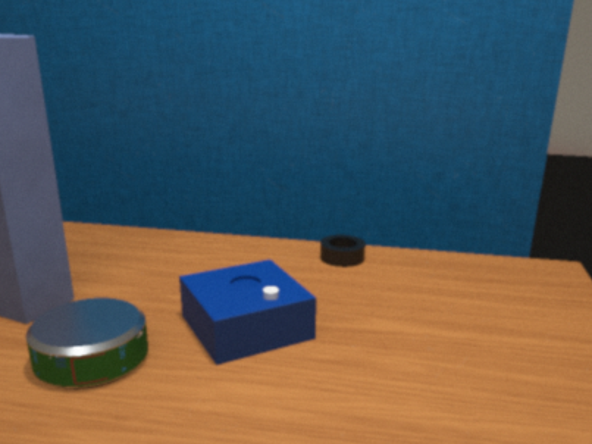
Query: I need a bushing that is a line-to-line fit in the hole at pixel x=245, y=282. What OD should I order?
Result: 26 mm
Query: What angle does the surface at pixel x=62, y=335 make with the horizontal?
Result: 0 deg
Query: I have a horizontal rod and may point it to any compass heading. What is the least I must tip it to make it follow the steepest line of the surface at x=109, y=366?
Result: 90 deg
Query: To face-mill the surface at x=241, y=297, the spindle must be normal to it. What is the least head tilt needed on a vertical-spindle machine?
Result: 0 deg
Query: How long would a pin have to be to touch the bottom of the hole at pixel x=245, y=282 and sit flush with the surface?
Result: 3 mm
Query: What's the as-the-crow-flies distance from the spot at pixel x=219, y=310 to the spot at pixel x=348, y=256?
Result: 214 mm
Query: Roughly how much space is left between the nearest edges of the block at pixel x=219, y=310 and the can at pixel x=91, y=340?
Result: 40 mm
